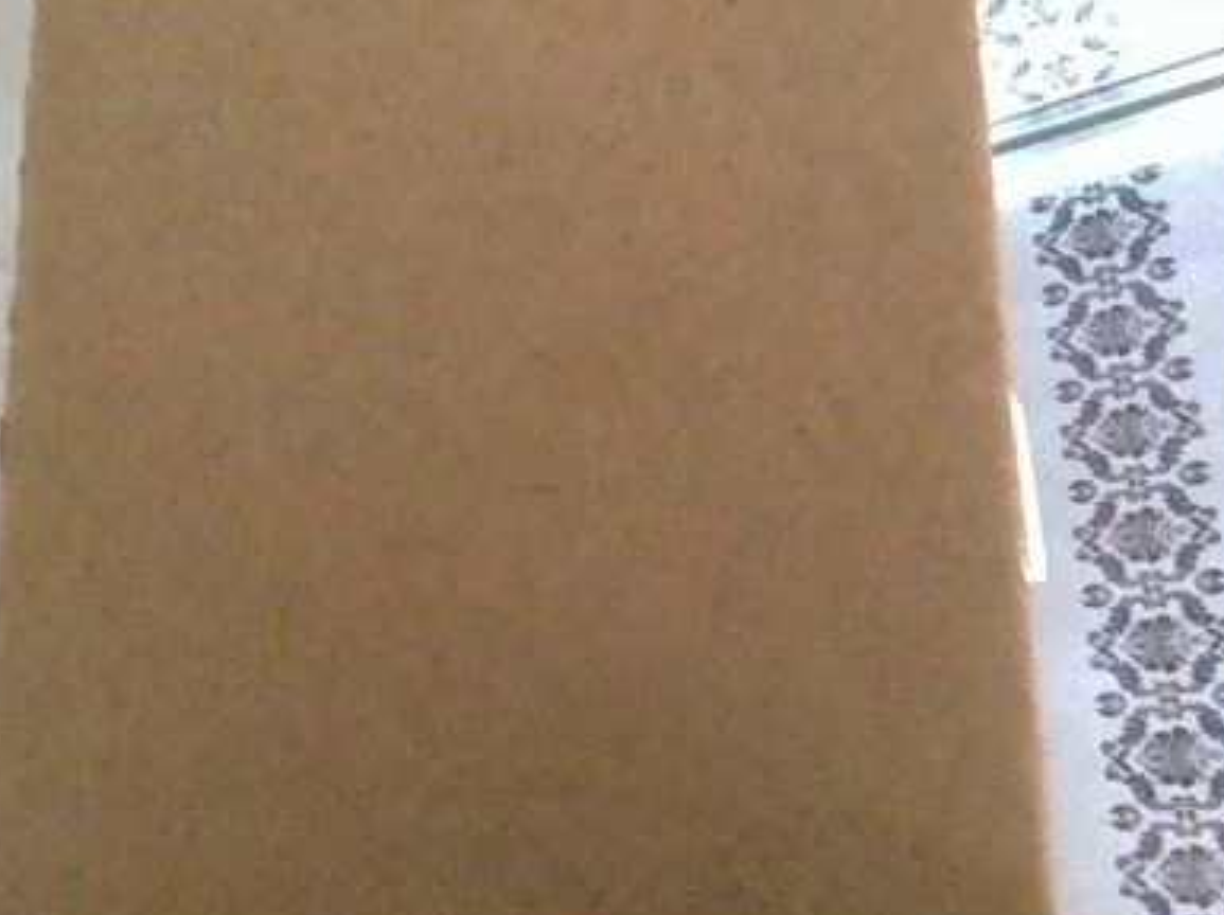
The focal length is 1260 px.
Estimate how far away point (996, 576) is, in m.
0.06
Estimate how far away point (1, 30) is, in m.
0.17
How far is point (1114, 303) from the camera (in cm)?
70.3
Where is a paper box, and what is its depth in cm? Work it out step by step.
Pixel: (519, 865)
Opposite edges: (4, 555), (1018, 555)
Apparent span = 1018 - 4 = 1014 px
Actual span ≈ 4.7 cm
Depth = focal length * actual span / apparent span = 1260 * 4.7 / 1014 = 5.8 cm
